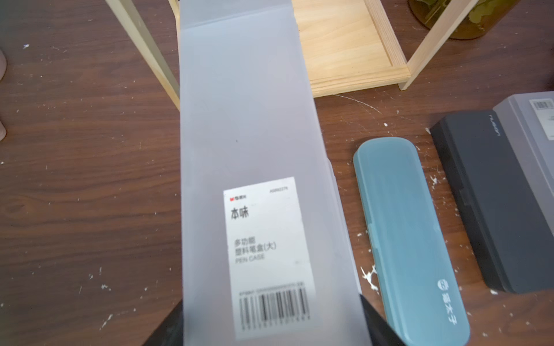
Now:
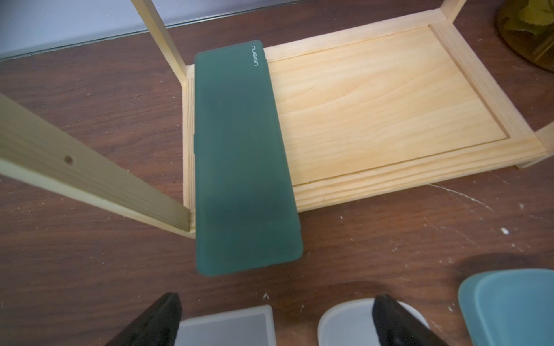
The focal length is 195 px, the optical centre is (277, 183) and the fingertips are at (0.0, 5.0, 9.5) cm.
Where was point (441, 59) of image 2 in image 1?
[363, 14]
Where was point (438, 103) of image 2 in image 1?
[356, 43]
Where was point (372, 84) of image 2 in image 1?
[316, 27]
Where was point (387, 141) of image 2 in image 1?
[321, 65]
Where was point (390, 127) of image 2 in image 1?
[324, 56]
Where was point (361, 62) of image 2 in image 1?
[311, 11]
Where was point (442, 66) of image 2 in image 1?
[363, 19]
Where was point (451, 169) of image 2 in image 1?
[355, 82]
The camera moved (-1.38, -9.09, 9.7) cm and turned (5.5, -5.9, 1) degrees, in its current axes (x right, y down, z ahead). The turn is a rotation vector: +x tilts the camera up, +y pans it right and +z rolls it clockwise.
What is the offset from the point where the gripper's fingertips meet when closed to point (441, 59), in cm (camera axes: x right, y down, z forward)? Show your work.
In image 1: (363, 14)
Lens distortion: small
Without the rotation = (363, 14) rotated by (-5.5, 5.9, -1) degrees = (378, 36)
Parallax in x = 378 − 441 = -63 px
Pixels from centre = 378 − 277 = 101 px
Depth = (focal length × move right − pixels from centre × move ahead) / parallax = (195 × (-1.38) − 101 × 9.7) / (-63) = (-269.1 − 979.7) / (-63) = -1248.8 / (-63) = 19.8 cm
Right of the camera ≈ 16.8 cm
Down from the camera ≈ -11.9 cm
Offset = (right, down, depth) − fingertips = (16.8, -11.9, 19.8) − (0.0, 5.0, 9.5) = (16.8, -16.9, 10.3) cm
If I closed now, would that point be between the fingertips? no
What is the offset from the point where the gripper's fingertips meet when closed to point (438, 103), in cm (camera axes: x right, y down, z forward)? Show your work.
In image 1: (356, 43)
Lens distortion: small
Without the rotation = (356, 43) rotated by (-5.5, 5.9, -1) degrees = (372, 63)
Parallax in x = 372 − 438 = -66 px
Pixels from centre = 372 − 277 = 95 px
Depth = (focal length × move right − pixels from centre × move ahead) / parallax = (195 × (-1.38) − 95 × 9.7) / (-66) = (-269.1 − 921.5) / (-66) = -1190.6 / (-66) = 18.0 cm
Right of the camera ≈ 15.0 cm
Down from the camera ≈ -7.0 cm
Offset = (right, down, depth) − fingertips = (15.0, -7.0, 18.0) − (0.0, 5.0, 9.5) = (15.0, -12.0, 8.5) cm
If I closed now, would that point be between the fingertips? no
